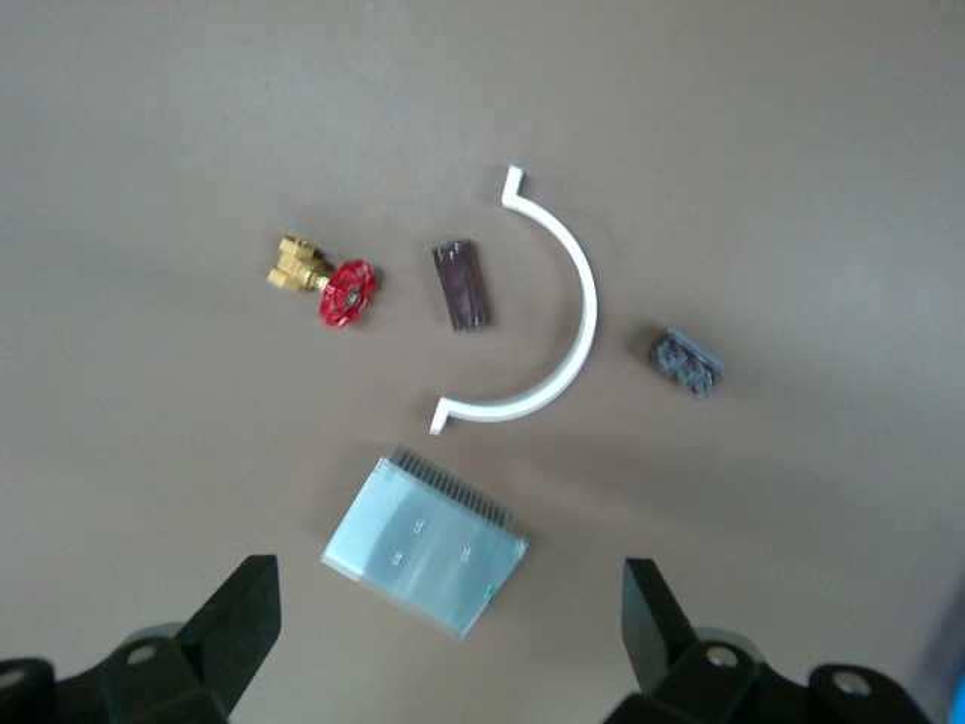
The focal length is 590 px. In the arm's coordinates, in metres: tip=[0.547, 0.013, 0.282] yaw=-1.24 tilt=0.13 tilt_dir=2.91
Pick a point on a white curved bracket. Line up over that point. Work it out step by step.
White curved bracket: at (510, 408)
Spot straight below the gripper: (499, 375)
Gap right in the picture ≈ 0.009 m
Gap up in the picture ≈ -0.021 m
Picture right, in the arm's axes = (cos(yaw), sin(yaw)) = (cos(-1.24), sin(-1.24)) = (0.325, -0.946)
Picture up, in the arm's axes = (-sin(yaw), cos(yaw)) = (0.946, 0.325)
Move = gap right * picture right + gap up * picture up = 0.009 * (0.325, -0.946) + (-0.021) * (0.946, 0.325) = (-0.017, -0.015) m
New position = tip + move = (0.547, 0.013) + (-0.017, -0.015) = (0.530, -0.002) m
Distance to move = sqrt((-0.017)^2 + (-0.015)^2) = 0.023 m
Lined up before moving (within 0.02 m)? 0.023 >= 0.02, so no
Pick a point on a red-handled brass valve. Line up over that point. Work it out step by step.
Red-handled brass valve: at (347, 287)
Spot straight below the gripper: (499, 375)
Gap right in the picture ≈ -0.102 m
Gap up in the picture ≈ 0.071 m
Picture right, in the arm's axes = (cos(yaw), sin(yaw)) = (cos(-1.24), sin(-1.24)) = (0.325, -0.946)
Picture up, in the arm's axes = (-sin(yaw), cos(yaw)) = (0.946, 0.325)
Move = gap right * picture right + gap up * picture up = -0.102 * (0.325, -0.946) + 0.071 * (0.946, 0.325) = (0.034, 0.120) m
New position = tip + move = (0.547, 0.013) + (0.034, 0.120) = (0.581, 0.133) m
Distance to move = sqrt(0.034^2 + 0.120^2) = 0.125 m
Lined up before moving (within 0.02 m)? 0.125 >= 0.02, so no
